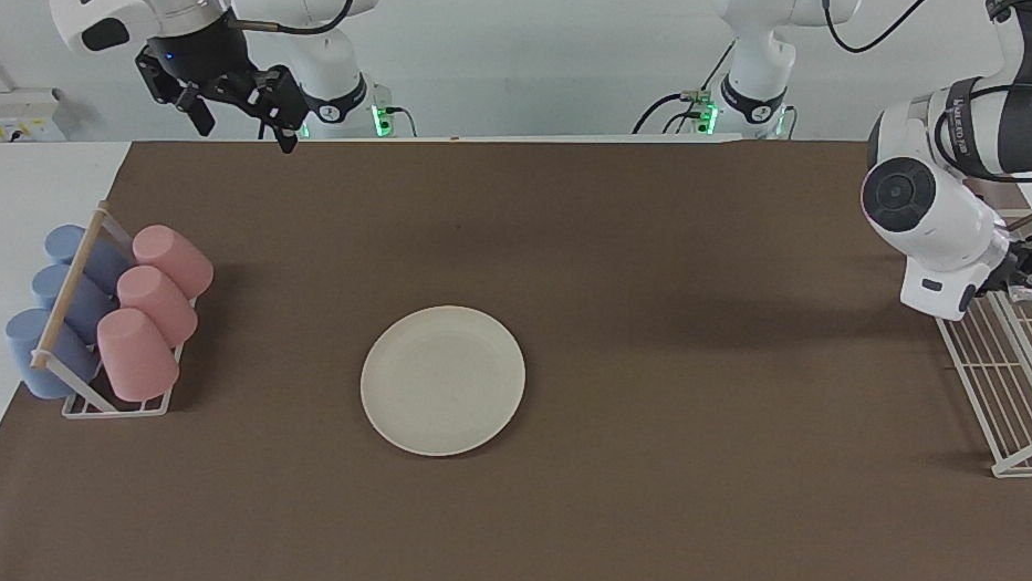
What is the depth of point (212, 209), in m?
1.14
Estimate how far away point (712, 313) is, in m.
1.04
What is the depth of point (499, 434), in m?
0.91
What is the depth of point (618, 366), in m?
0.99
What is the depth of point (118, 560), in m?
0.82
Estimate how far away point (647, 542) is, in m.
0.84
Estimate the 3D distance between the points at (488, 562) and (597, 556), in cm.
13.4
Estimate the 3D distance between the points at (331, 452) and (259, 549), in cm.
13.9
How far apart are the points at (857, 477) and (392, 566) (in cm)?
60.7
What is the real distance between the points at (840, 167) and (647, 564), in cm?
77.9
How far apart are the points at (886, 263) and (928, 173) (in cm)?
51.0
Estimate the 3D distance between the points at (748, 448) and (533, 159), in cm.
61.1
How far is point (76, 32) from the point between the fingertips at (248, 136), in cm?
20.6
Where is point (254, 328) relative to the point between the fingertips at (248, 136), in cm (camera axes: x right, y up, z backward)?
-12.6, -22.3, -30.8
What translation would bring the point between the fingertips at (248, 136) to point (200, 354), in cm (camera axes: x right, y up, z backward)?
-19.0, -25.8, -27.7
